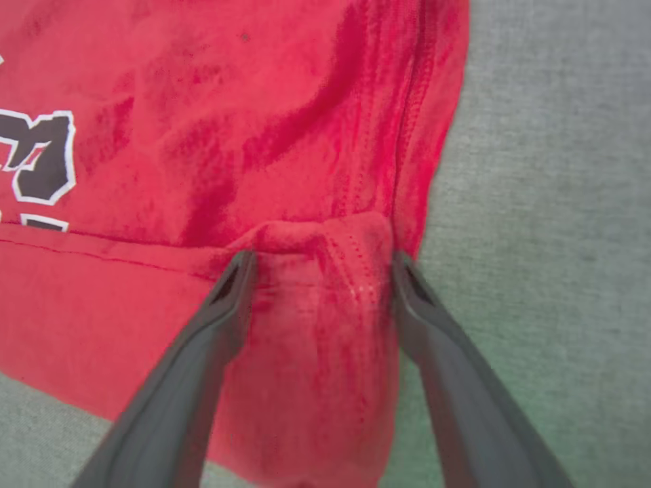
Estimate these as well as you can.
How do the spot at (558, 246) and the spot at (22, 188) compare, which is closer to the camera?
Answer:
The spot at (558, 246)
Please report the distance between the lens and the spot at (579, 472). In cm, please.
Answer:
About 9.2 centimeters
Using depth, how far is the spot at (588, 231) from the spot at (629, 280)? In cm, please.
Answer:
About 1.8 centimeters
distance the spot at (350, 94) and the spot at (402, 156)
In cm, please.
Answer:
About 2.8 centimeters
How far off is the spot at (629, 280) from whoever took this picture? In cm, please.
Answer:
About 9.5 centimeters
Where along the depth axis is the spot at (588, 231), counting from the camera? In cm, please.
Answer:
About 9.9 centimeters
